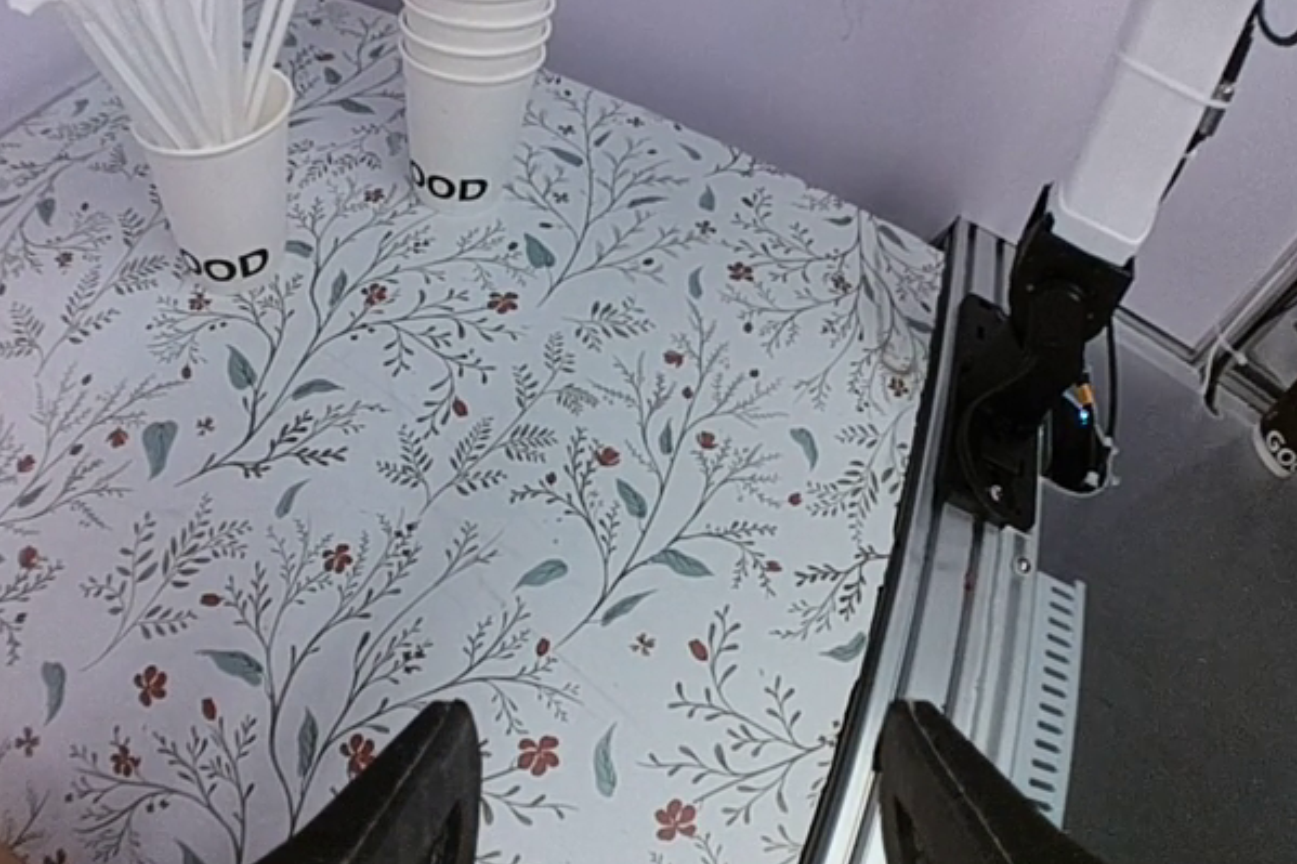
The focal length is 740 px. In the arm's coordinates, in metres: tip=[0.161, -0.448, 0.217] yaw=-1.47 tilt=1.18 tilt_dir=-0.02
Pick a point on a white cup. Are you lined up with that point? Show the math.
White cup: at (460, 118)
Spot straight below the gripper: (532, 837)
Gap right in the image ≈ -0.095 m
Gap up in the image ≈ 0.353 m
Image right, in the arm's axes = (cos(yaw), sin(yaw)) = (cos(-1.47), sin(-1.47)) = (0.101, -0.995)
Image up, in the arm's axes = (-sin(yaw), cos(yaw)) = (0.995, 0.101)
Move = gap right * image right + gap up * image up = -0.095 * (0.101, -0.995) + 0.353 * (0.995, 0.101) = (0.342, 0.130) m
New position = tip + move = (0.161, -0.448) + (0.342, 0.130) = (0.503, -0.318) m
Distance to move = sqrt(0.342^2 + 0.130^2) = 0.366 m
Lined up (within 0.02 m)? 0.366 >= 0.02, so no
